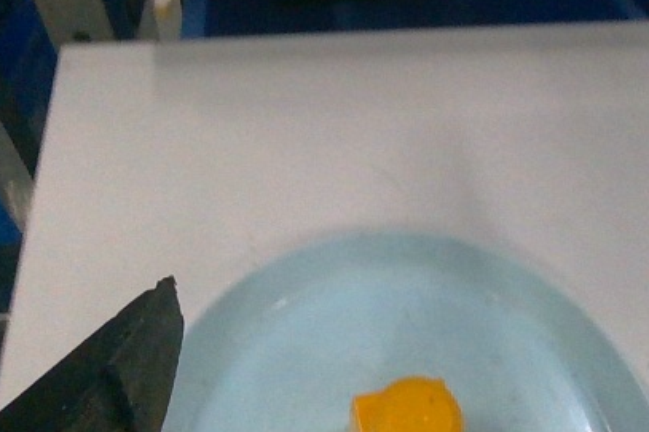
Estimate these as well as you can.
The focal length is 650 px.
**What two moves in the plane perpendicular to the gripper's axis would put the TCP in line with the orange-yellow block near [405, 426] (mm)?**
Left: 2 mm and down: 79 mm

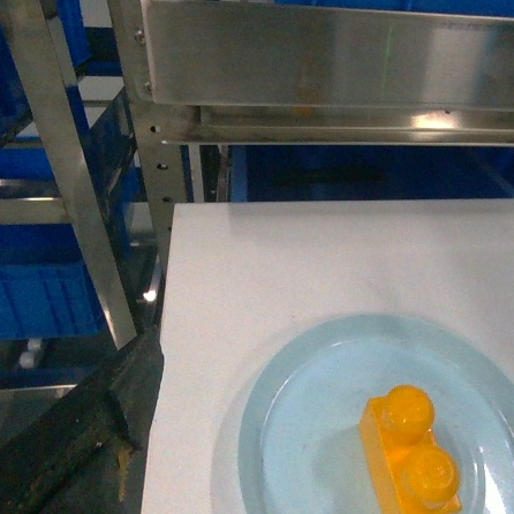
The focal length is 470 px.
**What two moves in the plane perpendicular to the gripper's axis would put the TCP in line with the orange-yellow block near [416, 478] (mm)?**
Right: 42 mm and down: 129 mm

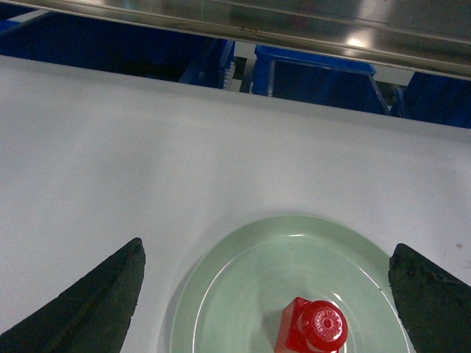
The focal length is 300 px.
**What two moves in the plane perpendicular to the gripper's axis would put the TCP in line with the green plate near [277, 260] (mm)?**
Right: 17 mm and down: 99 mm

